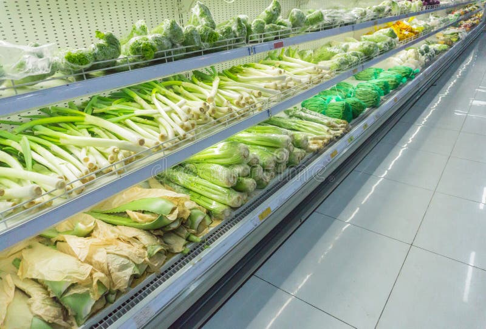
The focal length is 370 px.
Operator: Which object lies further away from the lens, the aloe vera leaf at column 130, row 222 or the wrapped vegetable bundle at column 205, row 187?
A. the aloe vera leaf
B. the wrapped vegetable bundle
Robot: B. the wrapped vegetable bundle
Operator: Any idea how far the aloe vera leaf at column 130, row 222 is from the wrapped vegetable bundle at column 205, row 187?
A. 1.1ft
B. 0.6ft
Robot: A. 1.1ft
